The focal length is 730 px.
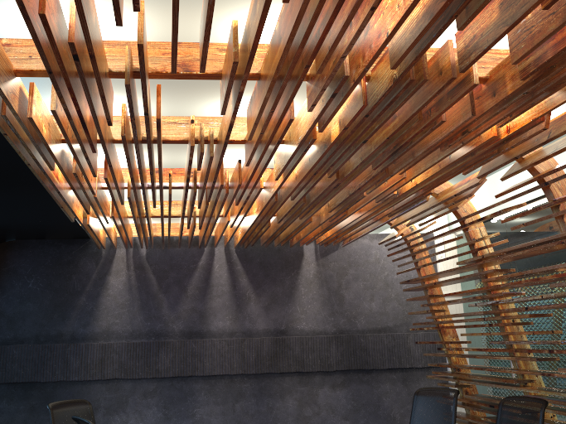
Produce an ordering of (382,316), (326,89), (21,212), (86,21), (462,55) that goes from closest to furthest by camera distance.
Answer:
1. (86,21)
2. (462,55)
3. (326,89)
4. (21,212)
5. (382,316)

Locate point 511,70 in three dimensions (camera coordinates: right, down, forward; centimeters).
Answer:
(121, -75, 381)

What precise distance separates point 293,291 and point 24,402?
3.67 metres

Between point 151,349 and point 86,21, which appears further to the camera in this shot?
point 151,349

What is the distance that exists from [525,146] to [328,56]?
241 cm

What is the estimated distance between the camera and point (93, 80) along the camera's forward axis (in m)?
3.69

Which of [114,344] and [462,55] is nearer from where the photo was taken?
[462,55]

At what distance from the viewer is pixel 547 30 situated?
9.99 ft

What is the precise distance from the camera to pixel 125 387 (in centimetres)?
957

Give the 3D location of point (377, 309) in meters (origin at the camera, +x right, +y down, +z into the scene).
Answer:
(1.29, 1.30, 10.24)

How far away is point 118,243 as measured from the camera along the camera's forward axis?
9.84 metres

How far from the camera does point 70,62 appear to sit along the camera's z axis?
131 inches

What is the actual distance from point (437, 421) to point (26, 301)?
538 centimetres

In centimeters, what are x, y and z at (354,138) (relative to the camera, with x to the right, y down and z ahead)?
(46, -47, 463)

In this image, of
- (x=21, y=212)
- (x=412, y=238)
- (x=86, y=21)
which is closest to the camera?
(x=86, y=21)

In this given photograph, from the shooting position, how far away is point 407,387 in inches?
398

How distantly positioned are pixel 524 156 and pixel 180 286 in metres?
5.57

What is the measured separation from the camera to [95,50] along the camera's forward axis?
3086mm

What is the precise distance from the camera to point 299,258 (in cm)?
1018

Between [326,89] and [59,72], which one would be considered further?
[326,89]

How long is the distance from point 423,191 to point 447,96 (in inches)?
104

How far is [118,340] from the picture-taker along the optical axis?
9.64m

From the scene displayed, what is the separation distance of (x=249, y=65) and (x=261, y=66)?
64cm
